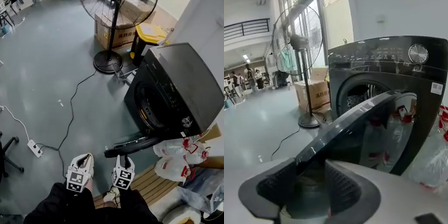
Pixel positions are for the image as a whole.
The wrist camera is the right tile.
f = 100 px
The camera sees point x=323, y=60 at a depth of 218.3 cm.
Measured from the camera, point x=264, y=122 is 137.9 cm away.
Point x=271, y=146 is at a depth of 93.0 cm.
In the real scene, point x=271, y=146 and point x=328, y=47 are separated by 220.7 cm, point to point.
Depth-wise, point x=337, y=61 exceeds point x=380, y=77 by 13.6 cm.
